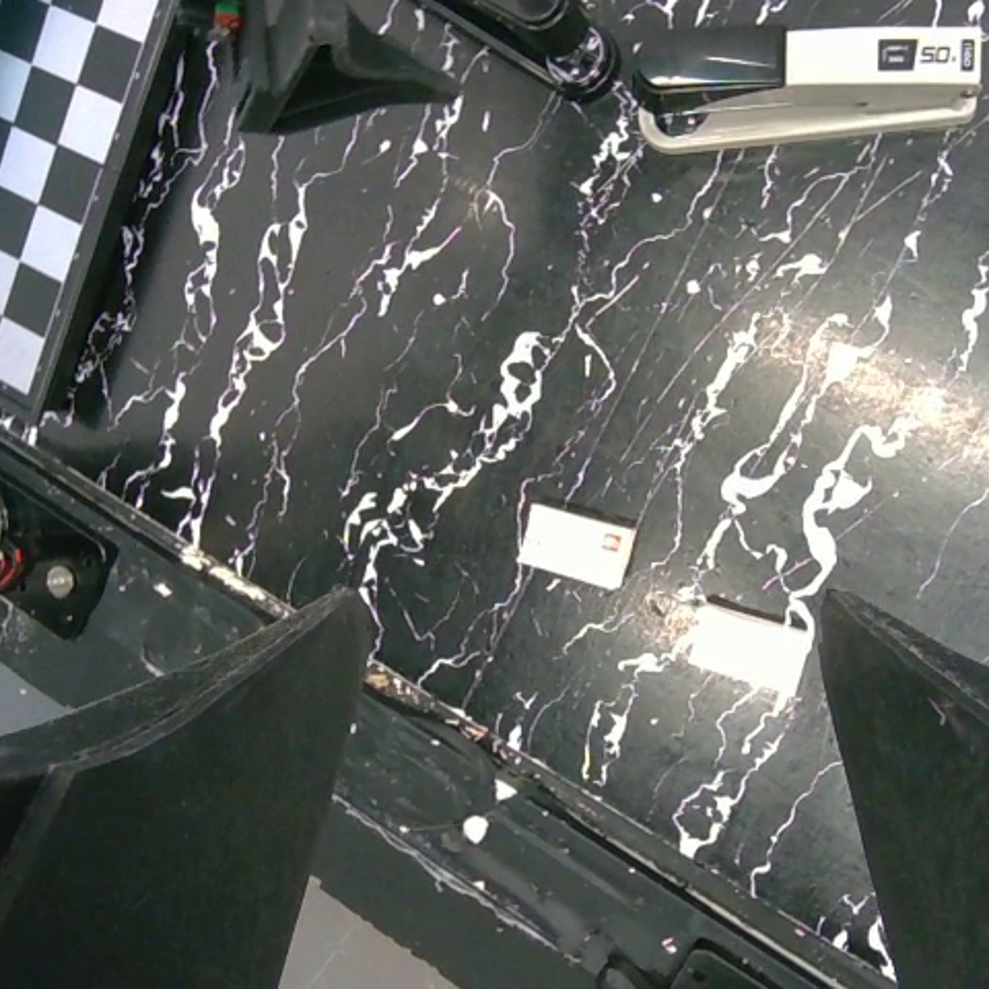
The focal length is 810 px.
aligned with the stapler seen at (713, 87) within 1 inch? Yes or no?

No.

After a 30 inches push forward along its pointing axis, is the end effector still shy of the stapler seen at (713, 87)? Yes or no?

No.

